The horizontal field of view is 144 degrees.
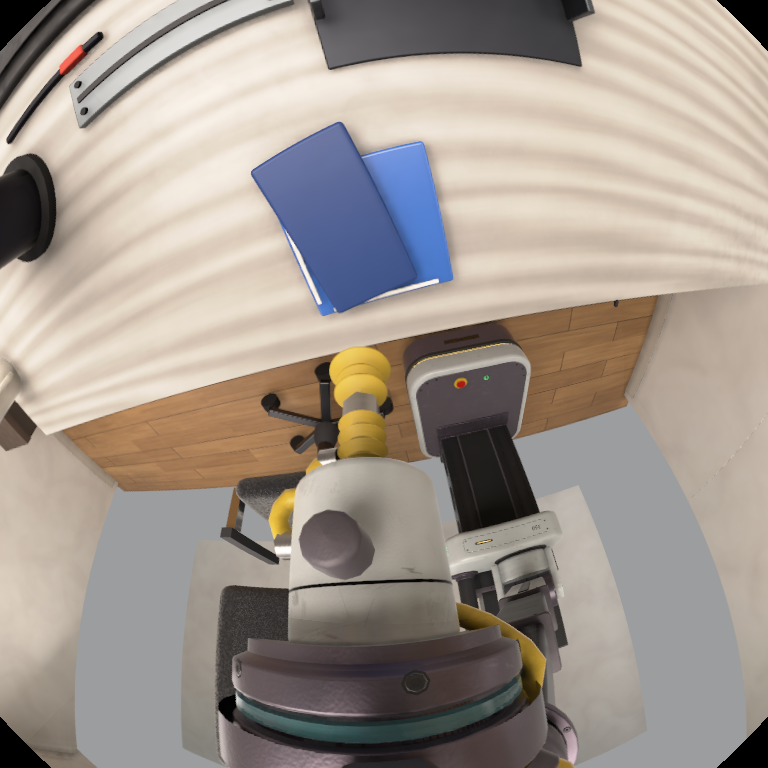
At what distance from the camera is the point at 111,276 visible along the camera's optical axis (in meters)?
0.223

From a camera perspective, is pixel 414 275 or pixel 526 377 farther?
pixel 526 377

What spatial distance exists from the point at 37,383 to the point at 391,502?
0.671m

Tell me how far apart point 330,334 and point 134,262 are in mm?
228

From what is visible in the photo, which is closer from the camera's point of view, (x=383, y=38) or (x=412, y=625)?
(x=412, y=625)

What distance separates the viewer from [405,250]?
23.7 cm

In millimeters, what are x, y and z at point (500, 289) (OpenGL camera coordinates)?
(118, 95, -284)

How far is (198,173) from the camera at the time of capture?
181mm

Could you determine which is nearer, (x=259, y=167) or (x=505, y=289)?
(x=259, y=167)

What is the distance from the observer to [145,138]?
0.144 m

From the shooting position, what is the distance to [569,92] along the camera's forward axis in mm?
143

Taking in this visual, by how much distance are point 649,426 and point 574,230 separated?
6.192 feet

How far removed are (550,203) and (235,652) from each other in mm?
1074

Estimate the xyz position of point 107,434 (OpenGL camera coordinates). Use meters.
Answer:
(-1.961, -0.358, -1.524)

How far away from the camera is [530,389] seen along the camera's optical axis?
150.1cm

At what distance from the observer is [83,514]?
1.485m

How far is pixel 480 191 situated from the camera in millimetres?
217

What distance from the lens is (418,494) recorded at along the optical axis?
68 millimetres

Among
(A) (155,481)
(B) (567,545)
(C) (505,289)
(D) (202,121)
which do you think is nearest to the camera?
(D) (202,121)

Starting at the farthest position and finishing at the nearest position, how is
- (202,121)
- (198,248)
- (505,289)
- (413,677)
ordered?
(505,289)
(198,248)
(202,121)
(413,677)

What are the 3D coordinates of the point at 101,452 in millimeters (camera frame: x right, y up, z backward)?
(-2265, -549, -1669)

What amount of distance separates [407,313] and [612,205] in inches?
10.01

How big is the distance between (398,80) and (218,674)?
3.763ft
